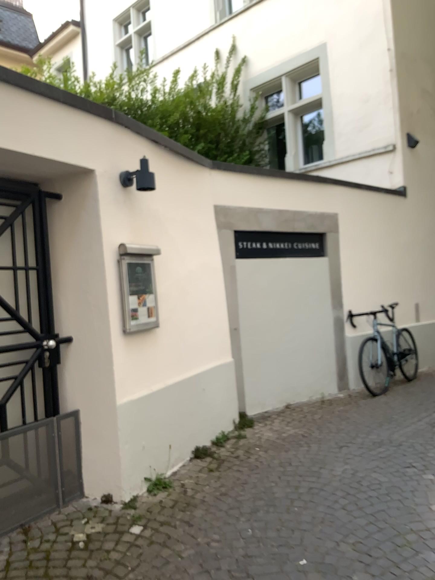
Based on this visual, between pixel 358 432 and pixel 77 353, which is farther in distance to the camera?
pixel 358 432

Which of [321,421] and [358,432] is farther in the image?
[321,421]

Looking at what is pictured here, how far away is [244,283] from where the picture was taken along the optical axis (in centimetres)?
500

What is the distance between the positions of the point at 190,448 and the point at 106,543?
134 cm

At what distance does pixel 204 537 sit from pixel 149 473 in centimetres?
74

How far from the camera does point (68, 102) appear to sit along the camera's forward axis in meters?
2.93

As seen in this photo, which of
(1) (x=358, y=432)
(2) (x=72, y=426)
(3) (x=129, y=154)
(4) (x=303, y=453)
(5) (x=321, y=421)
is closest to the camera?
(2) (x=72, y=426)

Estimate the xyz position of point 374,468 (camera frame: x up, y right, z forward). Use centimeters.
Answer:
(-127, 109, 342)

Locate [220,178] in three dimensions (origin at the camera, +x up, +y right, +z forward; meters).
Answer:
(1.05, 0.01, 4.71)

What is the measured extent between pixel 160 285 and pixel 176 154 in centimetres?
120

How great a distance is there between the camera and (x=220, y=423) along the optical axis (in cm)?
436

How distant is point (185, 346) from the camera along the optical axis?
12.9 ft

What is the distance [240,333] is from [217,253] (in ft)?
2.78

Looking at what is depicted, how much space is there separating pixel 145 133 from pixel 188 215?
807 millimetres

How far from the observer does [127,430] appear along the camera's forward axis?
122 inches

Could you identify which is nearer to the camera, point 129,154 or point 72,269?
point 72,269

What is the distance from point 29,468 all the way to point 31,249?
4.44 feet

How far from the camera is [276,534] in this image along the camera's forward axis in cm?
267

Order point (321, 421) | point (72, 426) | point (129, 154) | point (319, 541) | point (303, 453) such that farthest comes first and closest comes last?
point (321, 421), point (303, 453), point (129, 154), point (72, 426), point (319, 541)

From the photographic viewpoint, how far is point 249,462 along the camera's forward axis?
3.67 metres

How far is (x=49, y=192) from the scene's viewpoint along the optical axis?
3.23 meters

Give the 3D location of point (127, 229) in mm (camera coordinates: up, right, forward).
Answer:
(402, -618, 3299)

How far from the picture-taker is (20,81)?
8.67 feet
